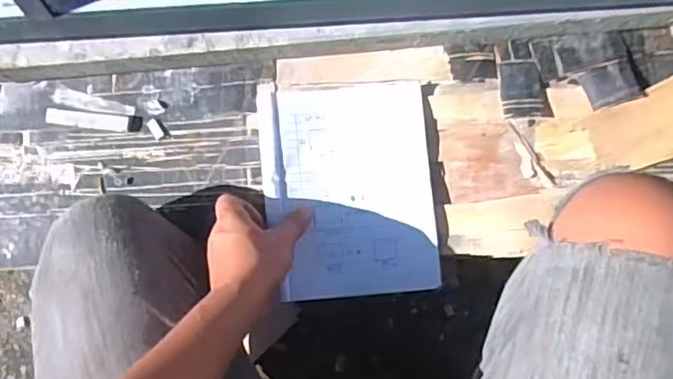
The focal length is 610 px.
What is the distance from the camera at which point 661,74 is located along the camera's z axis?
1.953 feet

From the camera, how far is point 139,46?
1.962 ft

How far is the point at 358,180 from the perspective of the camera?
59.2 cm

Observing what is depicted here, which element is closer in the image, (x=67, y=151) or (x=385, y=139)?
(x=385, y=139)

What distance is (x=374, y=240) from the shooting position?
1.908 ft

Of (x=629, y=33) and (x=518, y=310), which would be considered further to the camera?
(x=629, y=33)

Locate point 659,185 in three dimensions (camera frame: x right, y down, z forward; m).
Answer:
(0.217, -0.002, 0.412)

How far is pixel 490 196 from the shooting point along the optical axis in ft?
1.946

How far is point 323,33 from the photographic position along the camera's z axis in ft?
1.906

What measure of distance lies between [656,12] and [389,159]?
10.63 inches

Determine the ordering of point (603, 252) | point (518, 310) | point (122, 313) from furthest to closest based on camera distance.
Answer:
point (122, 313) → point (518, 310) → point (603, 252)

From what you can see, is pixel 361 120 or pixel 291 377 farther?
pixel 291 377

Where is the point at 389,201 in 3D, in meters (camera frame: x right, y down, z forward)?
(0.051, 0.012, 0.588)

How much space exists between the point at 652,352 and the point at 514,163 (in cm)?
26.9

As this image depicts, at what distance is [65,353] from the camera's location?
1.518ft

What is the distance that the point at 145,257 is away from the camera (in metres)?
0.503

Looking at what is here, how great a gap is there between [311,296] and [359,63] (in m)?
0.238

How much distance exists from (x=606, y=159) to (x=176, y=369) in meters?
0.427

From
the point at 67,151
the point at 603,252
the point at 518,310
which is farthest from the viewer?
the point at 67,151

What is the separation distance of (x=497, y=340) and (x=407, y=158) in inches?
8.40

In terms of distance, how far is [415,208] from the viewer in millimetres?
585

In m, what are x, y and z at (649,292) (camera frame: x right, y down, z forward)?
(0.185, 0.061, 0.362)

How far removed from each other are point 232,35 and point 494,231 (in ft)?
1.026
